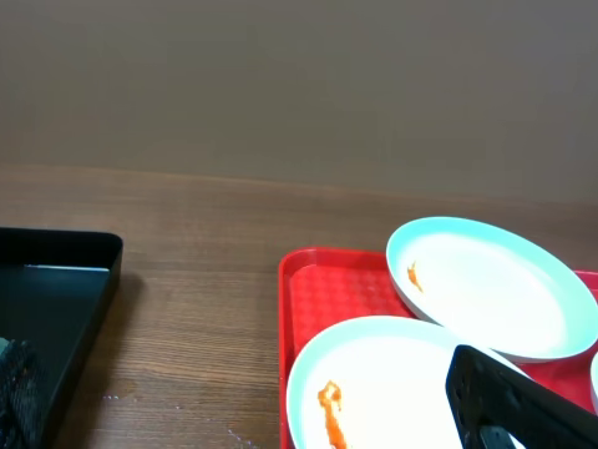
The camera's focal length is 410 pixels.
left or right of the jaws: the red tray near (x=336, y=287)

right

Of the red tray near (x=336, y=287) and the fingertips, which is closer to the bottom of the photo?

the fingertips

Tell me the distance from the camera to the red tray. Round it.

40 cm

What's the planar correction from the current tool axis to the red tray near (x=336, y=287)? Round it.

right 9 cm and down 16 cm

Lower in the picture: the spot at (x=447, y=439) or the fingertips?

the spot at (x=447, y=439)

